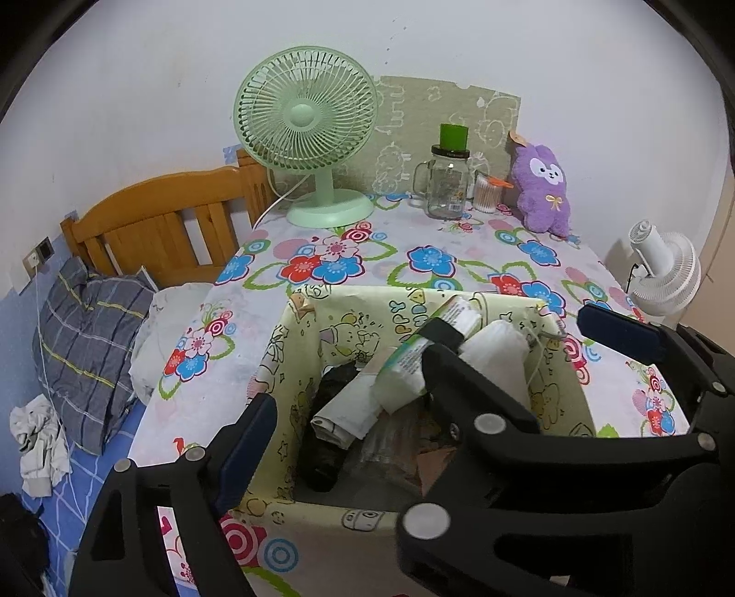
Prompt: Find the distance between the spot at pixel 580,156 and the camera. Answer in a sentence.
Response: Measured from the camera, the spot at pixel 580,156 is 477 mm away.

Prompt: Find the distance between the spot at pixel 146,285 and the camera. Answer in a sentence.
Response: Measured from the camera, the spot at pixel 146,285 is 678 mm away.

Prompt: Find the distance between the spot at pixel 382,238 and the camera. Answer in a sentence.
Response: Measured from the camera, the spot at pixel 382,238 is 453 mm away.

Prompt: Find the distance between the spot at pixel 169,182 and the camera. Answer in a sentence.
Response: Measured from the camera, the spot at pixel 169,182 is 524 mm away.

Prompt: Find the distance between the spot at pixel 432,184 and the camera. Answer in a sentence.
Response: Measured from the camera, the spot at pixel 432,184 is 468 mm away.

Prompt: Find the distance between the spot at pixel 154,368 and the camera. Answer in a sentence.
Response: Measured from the camera, the spot at pixel 154,368 is 363 mm away.

